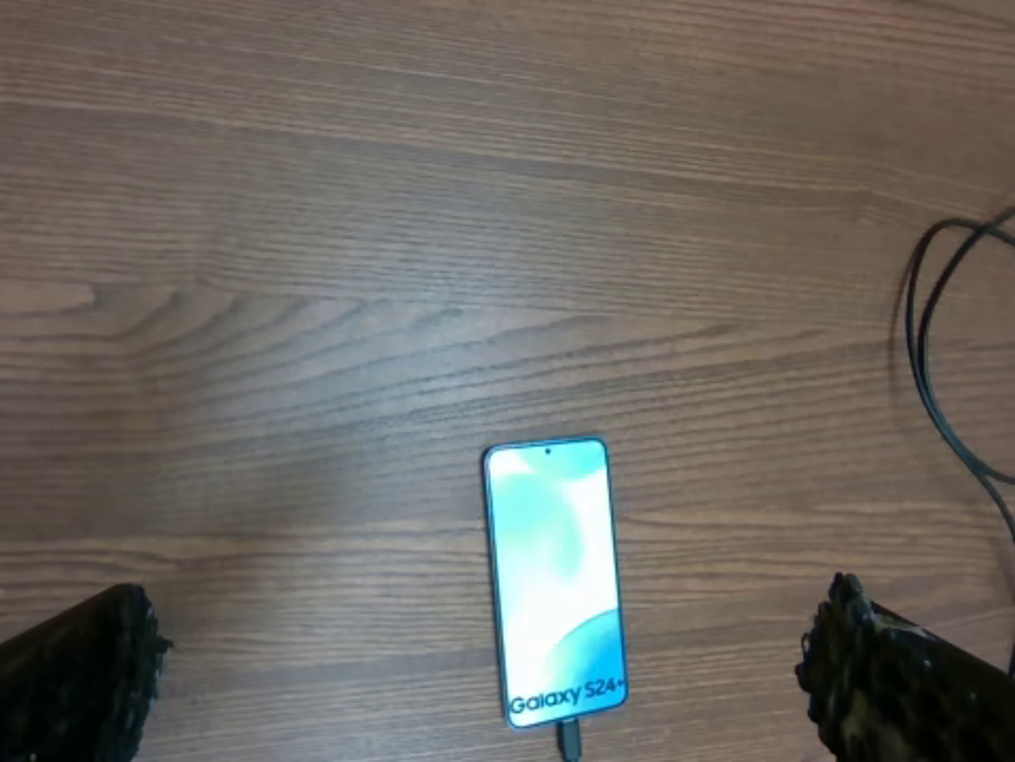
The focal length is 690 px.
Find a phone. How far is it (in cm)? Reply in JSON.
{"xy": [548, 479], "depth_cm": 39.6}
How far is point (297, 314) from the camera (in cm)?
36.6
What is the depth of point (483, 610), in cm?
38.8
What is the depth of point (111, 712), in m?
0.085
